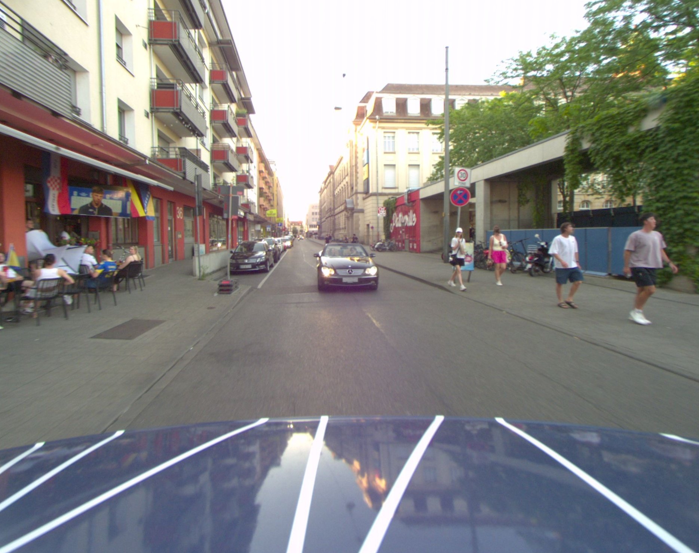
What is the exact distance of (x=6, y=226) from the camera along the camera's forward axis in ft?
22.0

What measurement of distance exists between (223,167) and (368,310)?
20863 mm

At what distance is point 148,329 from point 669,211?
12163 millimetres

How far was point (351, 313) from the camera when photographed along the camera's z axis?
758 cm

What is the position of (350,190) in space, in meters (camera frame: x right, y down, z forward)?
(0.00, -14.64, 56.58)

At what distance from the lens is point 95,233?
32.2ft

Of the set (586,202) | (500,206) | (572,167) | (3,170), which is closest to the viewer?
(3,170)

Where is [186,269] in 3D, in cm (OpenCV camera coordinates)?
(-707, -31, 1416)

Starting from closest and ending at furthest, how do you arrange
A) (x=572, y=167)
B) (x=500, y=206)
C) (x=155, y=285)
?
(x=155, y=285) → (x=572, y=167) → (x=500, y=206)

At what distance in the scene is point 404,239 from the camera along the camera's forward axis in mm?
30751

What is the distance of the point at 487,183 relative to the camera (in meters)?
17.4

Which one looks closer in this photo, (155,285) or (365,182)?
(155,285)

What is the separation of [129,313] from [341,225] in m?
68.0

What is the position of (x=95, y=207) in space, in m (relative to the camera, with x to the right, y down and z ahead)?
(-7.40, -1.98, 9.23)

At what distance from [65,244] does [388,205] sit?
29.1 m

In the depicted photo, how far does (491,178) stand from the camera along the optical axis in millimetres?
16683

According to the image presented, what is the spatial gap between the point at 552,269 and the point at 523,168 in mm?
8469

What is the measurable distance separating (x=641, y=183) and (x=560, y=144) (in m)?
3.45

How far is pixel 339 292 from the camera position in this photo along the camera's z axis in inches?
402

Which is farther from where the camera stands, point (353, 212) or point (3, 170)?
point (353, 212)

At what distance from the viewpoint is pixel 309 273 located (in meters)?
15.6

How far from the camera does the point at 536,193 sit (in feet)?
60.3

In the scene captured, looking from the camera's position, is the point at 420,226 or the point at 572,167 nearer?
the point at 572,167
